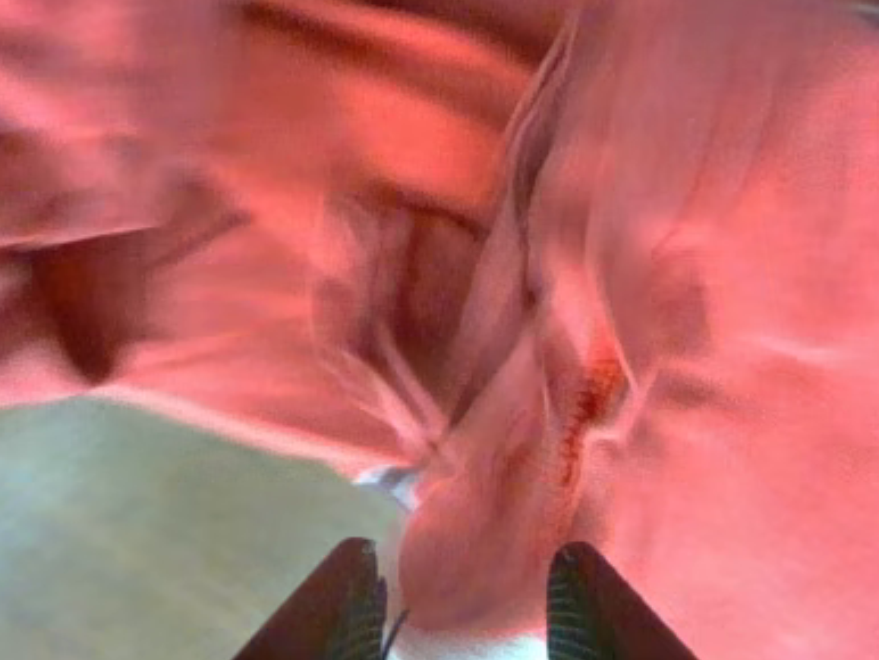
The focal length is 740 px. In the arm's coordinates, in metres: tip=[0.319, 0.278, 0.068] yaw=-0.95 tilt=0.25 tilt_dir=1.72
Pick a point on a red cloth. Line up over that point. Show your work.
Red cloth: pixel (875, 483)
Where the gripper would land: (518, 418)
Error right in the image ≈ 0.066 m
Error up in the image ≈ -0.012 m
Image right, in the arm's axes = (cos(yaw), sin(yaw)) = (cos(-0.95), sin(-0.95)) = (0.582, -0.813)
Image up, in the arm's axes = (-sin(yaw), cos(yaw)) = (0.813, 0.582)
Move = error right · image right + error up · image up = 0.066 · (0.582, -0.813) + (-0.012) · (0.813, 0.582) = (0.029, -0.061) m
Target = tip + move = (0.319, 0.278) + (0.029, -0.061) = (0.348, 0.217) m
Distance to move = √(0.029² + (-0.061)²) = 0.068 m
Lined up to begin with (within 0.02 m)? 0.068 ≥ 0.02, so no
